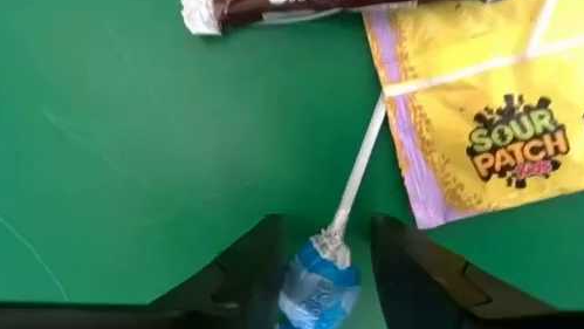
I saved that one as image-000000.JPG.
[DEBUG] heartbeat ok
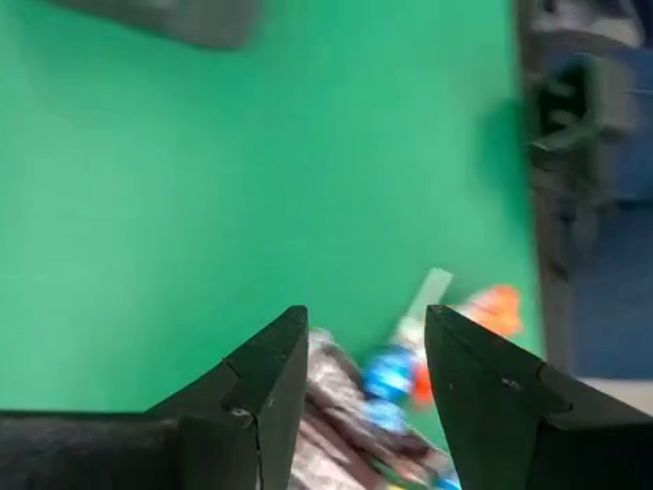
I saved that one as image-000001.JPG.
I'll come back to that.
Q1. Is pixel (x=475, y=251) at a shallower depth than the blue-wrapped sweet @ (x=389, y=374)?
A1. No.

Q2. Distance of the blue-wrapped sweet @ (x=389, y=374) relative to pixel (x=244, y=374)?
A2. approx 145 mm

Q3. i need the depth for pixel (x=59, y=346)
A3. Close to 174 mm.

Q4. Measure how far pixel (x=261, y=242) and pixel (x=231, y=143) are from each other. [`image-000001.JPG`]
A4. Best guess: 52 mm.

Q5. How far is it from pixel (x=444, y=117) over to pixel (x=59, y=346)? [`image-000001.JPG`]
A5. About 232 mm, straight-line.

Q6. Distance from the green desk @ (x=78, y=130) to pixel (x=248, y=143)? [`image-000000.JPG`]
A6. Around 53 mm.

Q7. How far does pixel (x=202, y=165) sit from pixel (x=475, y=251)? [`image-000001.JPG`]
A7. It comes to 157 mm.

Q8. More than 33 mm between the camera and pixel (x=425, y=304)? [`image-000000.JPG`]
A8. Yes.

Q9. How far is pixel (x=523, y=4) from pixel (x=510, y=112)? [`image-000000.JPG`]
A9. It's about 26 mm.

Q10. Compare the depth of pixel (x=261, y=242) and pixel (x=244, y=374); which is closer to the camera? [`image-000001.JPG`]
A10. Pixel (x=244, y=374) is the nearer one.

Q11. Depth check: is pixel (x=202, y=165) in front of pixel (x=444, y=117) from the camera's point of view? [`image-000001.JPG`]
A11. Yes.

